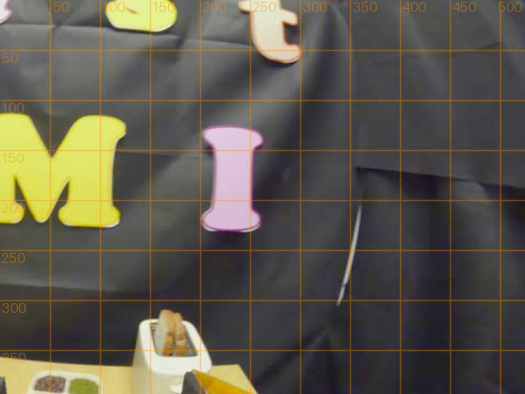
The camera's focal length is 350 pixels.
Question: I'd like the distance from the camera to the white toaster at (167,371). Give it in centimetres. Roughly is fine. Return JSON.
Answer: {"value_cm": 51}

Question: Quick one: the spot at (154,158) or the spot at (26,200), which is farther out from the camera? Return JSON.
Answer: {"value": "spot at (154,158)"}

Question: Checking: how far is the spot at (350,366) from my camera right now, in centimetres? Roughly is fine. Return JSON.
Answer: {"value_cm": 93}

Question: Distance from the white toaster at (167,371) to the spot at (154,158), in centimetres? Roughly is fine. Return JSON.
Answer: {"value_cm": 55}

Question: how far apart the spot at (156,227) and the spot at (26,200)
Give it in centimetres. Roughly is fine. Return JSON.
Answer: {"value_cm": 32}

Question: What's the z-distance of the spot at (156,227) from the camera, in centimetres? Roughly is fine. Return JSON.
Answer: {"value_cm": 81}

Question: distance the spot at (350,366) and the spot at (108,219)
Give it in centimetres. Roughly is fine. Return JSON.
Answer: {"value_cm": 84}

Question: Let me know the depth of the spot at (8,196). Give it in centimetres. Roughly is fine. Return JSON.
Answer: {"value_cm": 64}

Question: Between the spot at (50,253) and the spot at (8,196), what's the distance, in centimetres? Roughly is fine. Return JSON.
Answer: {"value_cm": 19}

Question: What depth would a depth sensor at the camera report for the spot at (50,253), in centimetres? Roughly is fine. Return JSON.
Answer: {"value_cm": 69}

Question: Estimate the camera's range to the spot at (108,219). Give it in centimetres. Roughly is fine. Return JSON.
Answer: {"value_cm": 76}

